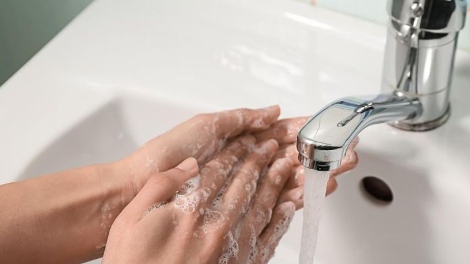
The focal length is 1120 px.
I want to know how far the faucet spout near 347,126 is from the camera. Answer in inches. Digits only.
28.5

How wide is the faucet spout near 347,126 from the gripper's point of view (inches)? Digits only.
1.1

